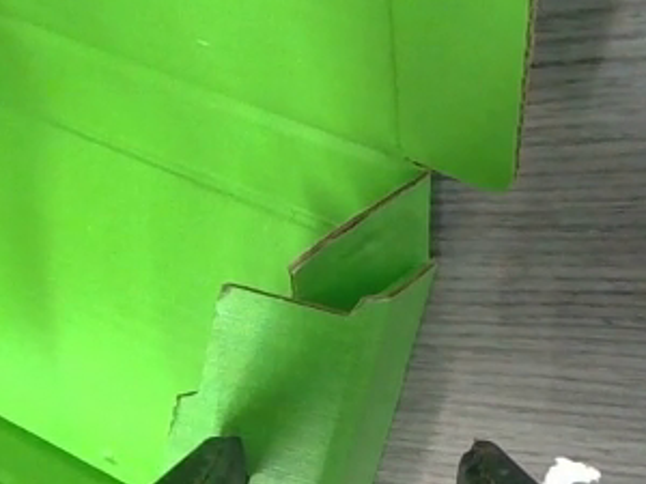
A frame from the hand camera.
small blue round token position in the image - No small blue round token in view
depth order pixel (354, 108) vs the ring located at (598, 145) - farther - No ring visible
